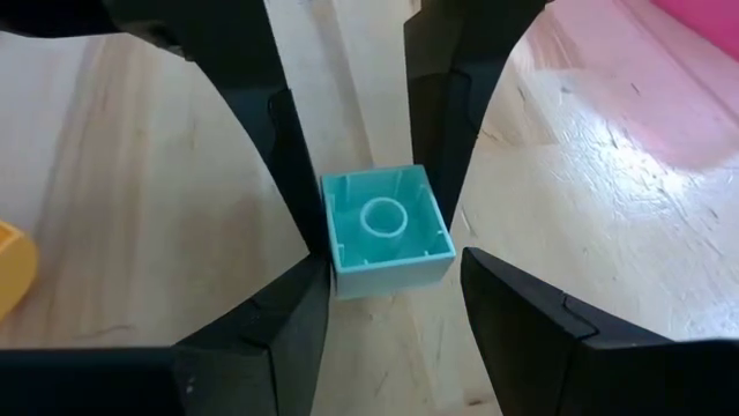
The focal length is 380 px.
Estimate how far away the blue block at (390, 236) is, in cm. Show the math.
Physical span ≈ 3.4 cm
Opposite edges: (381, 169), (398, 290)
Span in the image = √((398 − 381)² + (290 − 169)²) = 122 px
Depth = focal length × physical span ÷ span in the image = 380 × 3.4 ÷ 122 = 10.6 cm
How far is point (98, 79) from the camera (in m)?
0.17
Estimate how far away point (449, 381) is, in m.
0.12
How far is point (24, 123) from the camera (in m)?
0.15
